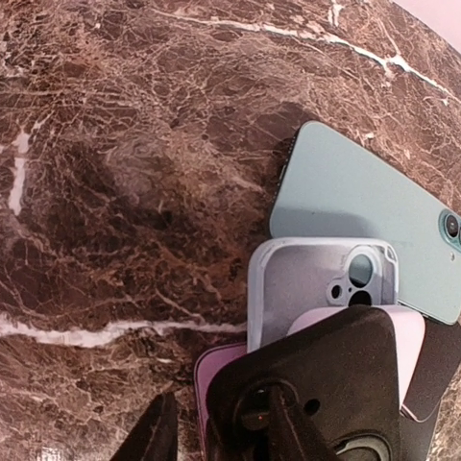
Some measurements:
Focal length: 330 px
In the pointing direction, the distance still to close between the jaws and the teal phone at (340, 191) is 86mm.
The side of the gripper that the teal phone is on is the right.
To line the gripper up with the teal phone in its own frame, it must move 43mm up.
